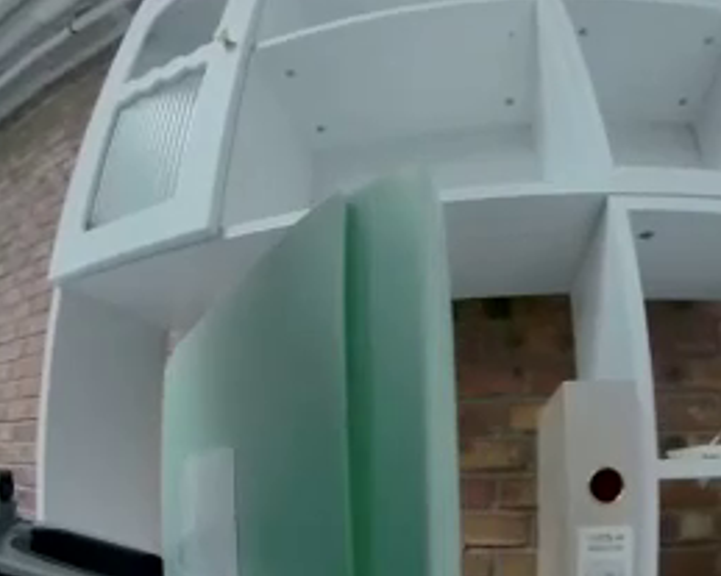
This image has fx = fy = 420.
How far off is the spot at pixel (82, 518) from whoever took this picture? Roughly is fine. -> 49 cm
How far off is the spot at pixel (691, 377) from whoever took this picture? Roughly is fine. -> 54 cm
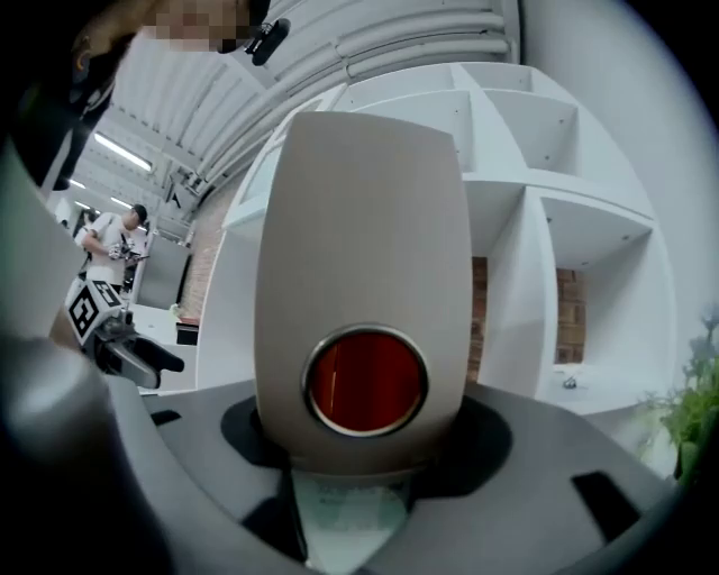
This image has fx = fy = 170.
How far off is the spot at pixel (409, 293) from whoever took this picture? Roughly is fine. -> 6 cm
How far off is the spot at pixel (235, 151) from whoever took this picture? Roughly is fine. -> 117 cm
